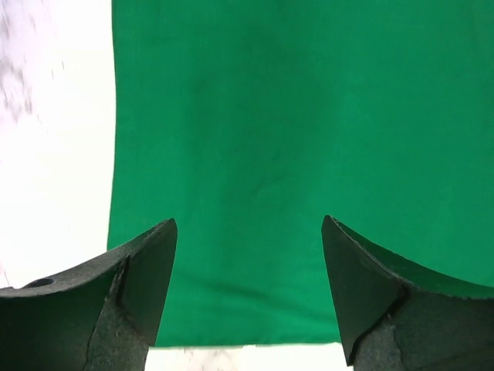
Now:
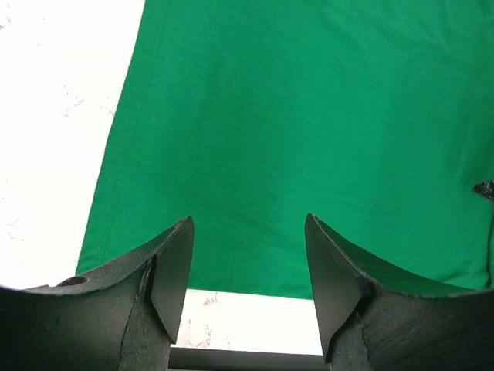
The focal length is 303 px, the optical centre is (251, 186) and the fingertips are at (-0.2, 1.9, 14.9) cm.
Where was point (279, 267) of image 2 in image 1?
[278, 322]
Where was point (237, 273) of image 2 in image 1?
[239, 330]
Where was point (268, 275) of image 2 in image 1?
[266, 329]
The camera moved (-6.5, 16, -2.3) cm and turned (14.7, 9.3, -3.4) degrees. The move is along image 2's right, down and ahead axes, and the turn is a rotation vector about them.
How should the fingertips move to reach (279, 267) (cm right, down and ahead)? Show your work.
Match in image 1: (278, 322)
Lens distortion: small
Without the rotation = (278, 322) rotated by (-14.7, -9.3, 3.4) degrees = (217, 431)
Shift in y = 431 - 267 = 164 px
Pixels from centre = 431 - 186 = 245 px
Depth = (focal length * move down - pixels from centre * move ahead) / shift = (303 * 16 - 245 * (-2.3)) / 164 = (4848 - (-563.5)) / 164 = 5411.5 / 164 = 33.0 cm
Right of the camera = (x - centre x) * depth / focal length = (279 - 251) * 33.0 / 303 = 3.0 cm
Down from the camera = (y - centre y) * depth / focal length = (267 - 186) * 33.0 / 303 = 8.8 cm
Offset = (right, down, depth) - fingertips = (3.0, 8.8, 33.0) - (-0.2, 1.9, 14.9) = (3.2, 6.9, 18.1) cm
Between the fingers? no
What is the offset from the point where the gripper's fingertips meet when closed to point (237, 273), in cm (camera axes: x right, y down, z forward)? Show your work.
Match in image 1: (239, 330)
Lens distortion: small
Without the rotation = (239, 330) rotated by (-14.7, -9.3, 3.4) degrees = (169, 444)
Shift in y = 444 - 273 = 171 px
Pixels from centre = 444 - 186 = 258 px
Depth = (focal length * move down - pixels from centre * move ahead) / shift = (303 * 16 - 258 * (-2.3)) / 171 = (4848 - (-593.4)) / 171 = 5441.4 / 171 = 31.8 cm
Right of the camera = (x - centre x) * depth / focal length = (237 - 251) * 31.8 / 303 = -1.5 cm
Down from the camera = (y - centre y) * depth / focal length = (273 - 186) * 31.8 / 303 = 9.1 cm
Offset = (right, down, depth) - fingertips = (-1.5, 9.1, 31.8) - (-0.2, 1.9, 14.9) = (-1.3, 7.2, 16.9) cm
Between the fingers? no
